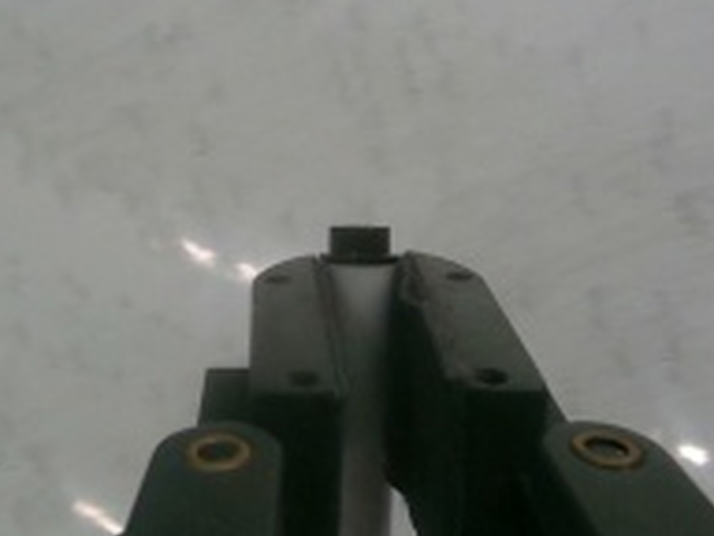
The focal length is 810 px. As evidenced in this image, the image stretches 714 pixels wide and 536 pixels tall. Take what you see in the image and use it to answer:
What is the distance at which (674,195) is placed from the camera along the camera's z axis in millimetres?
175

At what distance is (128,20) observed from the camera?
8.81 inches

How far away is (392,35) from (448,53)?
15mm

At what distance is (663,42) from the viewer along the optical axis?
0.18 metres

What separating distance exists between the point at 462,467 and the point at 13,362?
15.8 cm

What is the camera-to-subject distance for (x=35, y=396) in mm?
197

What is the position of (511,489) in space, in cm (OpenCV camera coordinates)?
(1.4, 2.1, 7.8)

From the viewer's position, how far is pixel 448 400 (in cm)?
7.9

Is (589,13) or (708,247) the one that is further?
(589,13)

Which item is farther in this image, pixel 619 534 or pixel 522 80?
pixel 522 80

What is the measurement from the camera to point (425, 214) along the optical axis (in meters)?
0.19

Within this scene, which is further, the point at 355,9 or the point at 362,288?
the point at 355,9

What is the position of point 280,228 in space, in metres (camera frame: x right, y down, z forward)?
(-0.019, -0.009, 0.194)

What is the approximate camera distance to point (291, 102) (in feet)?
0.67

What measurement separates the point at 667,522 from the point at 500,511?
0.057ft

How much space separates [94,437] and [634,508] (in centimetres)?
15.2

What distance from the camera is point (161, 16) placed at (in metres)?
0.22
